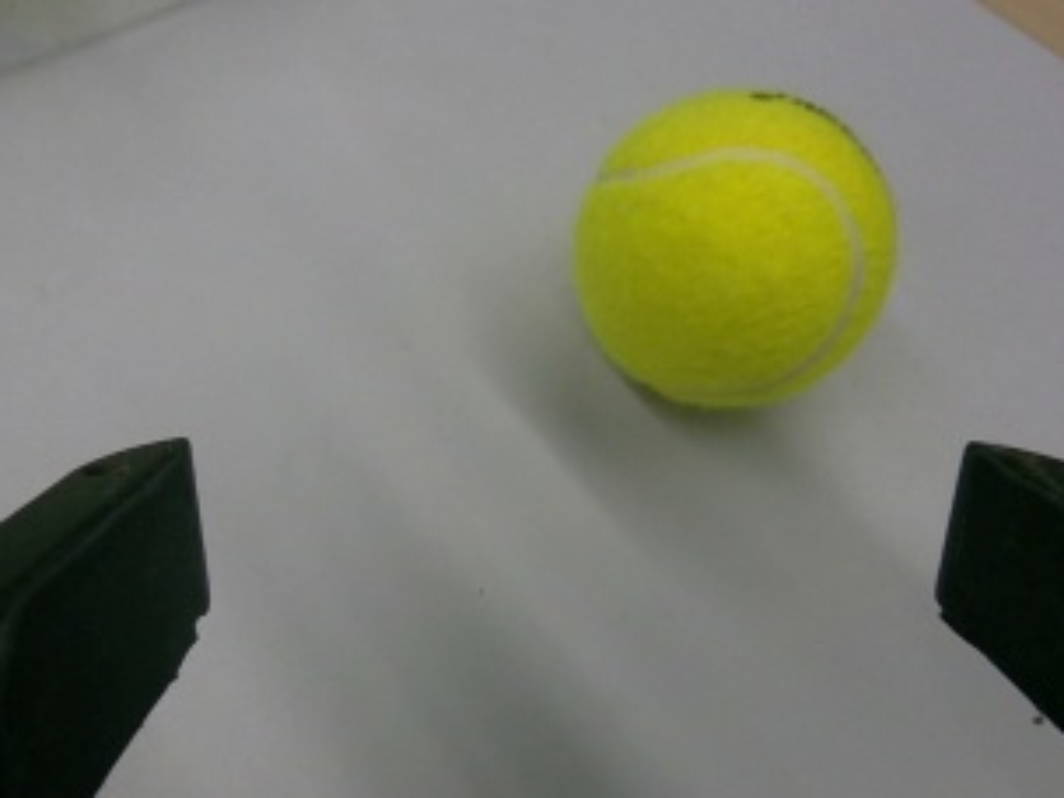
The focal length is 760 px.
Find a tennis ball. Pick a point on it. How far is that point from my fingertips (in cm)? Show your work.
Where the fingertips would meet: at (566, 463), depth ≈ 11.2 cm
Tennis ball: at (736, 236), depth ≈ 13.4 cm
Ahead = object depth − fingertip depth = 13.4 − 11.2 = 2.2 cm
Right of the fingertips ≈ 3.2 cm
Down from the fingertips ≈ -3.9 cm
Total distance = √(ahead² + right² + down²) = √(2.2² + 3.2² + (-3.9)²) = 5.5 cm
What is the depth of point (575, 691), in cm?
15.4
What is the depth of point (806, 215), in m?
0.133
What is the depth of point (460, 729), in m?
0.150
